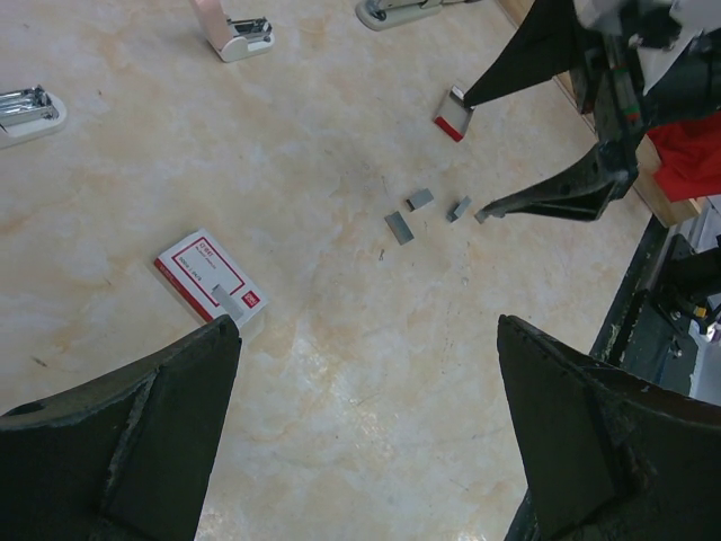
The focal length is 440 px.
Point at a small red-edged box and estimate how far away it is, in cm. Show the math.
Pixel: (206, 276)
Edges: (177, 244), (247, 322)
Apparent size = √((247 − 177)² + (322 − 244)²) = 105 px
Physical size ≈ 6.8 cm
Distance = focal length × physical size ÷ apparent size = 440 × 6.8 ÷ 105 = 28.5 cm
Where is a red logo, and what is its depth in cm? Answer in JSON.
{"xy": [251, 299], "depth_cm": 29.7}
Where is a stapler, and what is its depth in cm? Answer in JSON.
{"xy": [237, 40], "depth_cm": 35.4}
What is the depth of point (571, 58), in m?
0.301
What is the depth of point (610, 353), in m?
0.519
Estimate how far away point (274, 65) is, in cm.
39.7
